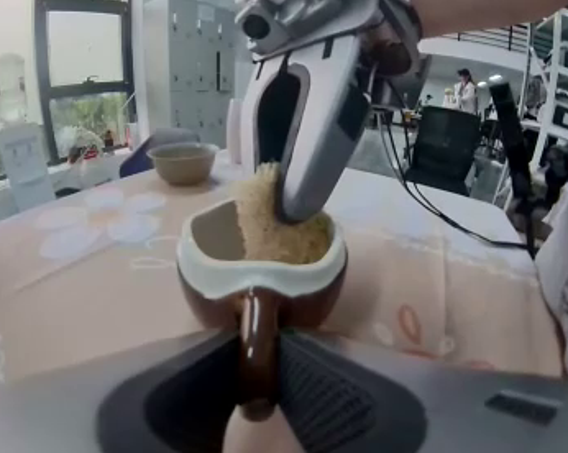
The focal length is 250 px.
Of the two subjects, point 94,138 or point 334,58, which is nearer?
point 334,58

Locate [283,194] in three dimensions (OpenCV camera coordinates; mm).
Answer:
(0, -17, 129)

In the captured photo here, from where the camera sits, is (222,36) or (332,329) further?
(222,36)

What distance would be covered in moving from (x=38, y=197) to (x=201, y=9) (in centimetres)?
211.5

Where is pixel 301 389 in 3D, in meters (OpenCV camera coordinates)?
(0.007, 0.062, 0.086)

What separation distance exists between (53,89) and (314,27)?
2.610m

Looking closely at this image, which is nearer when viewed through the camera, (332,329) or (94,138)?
(332,329)

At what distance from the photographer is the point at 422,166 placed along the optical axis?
5.627ft

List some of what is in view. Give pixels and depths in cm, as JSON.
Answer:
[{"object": "scrubber", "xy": [271, 219], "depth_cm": 13.2}, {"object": "cup", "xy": [261, 266], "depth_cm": 10.9}]

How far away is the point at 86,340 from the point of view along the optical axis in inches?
4.88

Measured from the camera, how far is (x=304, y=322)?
121 mm

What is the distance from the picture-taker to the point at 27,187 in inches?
46.45

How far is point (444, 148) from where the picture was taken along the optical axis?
159.0 centimetres

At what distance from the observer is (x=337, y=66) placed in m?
0.108

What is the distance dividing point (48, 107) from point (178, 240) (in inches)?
97.59

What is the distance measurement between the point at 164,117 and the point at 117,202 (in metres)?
2.049

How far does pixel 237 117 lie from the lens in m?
0.440

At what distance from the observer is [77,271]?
6.82 inches
